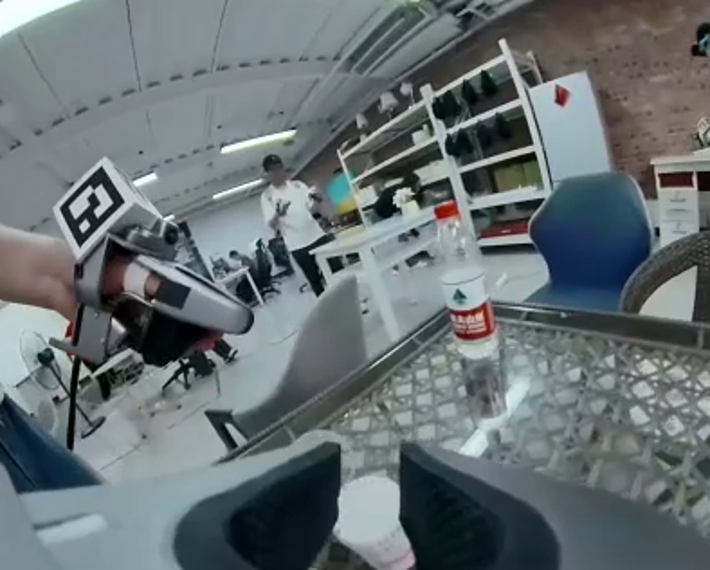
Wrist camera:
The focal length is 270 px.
Q: distance from camera to the container at (373,522) in millimeters? Just the number.
A: 143
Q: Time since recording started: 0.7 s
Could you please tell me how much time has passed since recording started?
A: 0.7 seconds
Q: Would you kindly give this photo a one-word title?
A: Workspace
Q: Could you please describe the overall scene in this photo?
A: The photo shows a bright, open indoor workspace seen at a tilt, with a glass-topped table that has a woven pattern in the foreground. Dark gripper jaws are at the bottom edge, and a hand at the left holds a device bearing a black and white square marker. Chairs, white shelving and a few people can be seen in the background.
